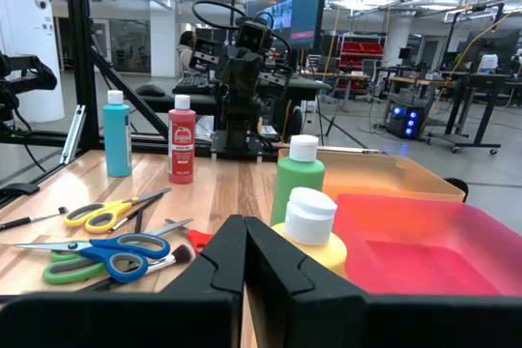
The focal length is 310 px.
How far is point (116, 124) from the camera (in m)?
0.580
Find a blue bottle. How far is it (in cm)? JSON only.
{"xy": [116, 130], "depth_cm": 58.4}
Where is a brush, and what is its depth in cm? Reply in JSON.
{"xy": [17, 222], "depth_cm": 43.5}
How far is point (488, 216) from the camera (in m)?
0.390
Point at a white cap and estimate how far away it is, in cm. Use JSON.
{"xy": [304, 143], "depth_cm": 31.1}
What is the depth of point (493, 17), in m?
4.240
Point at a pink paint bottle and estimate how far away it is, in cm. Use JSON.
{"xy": [181, 139], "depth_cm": 57.1}
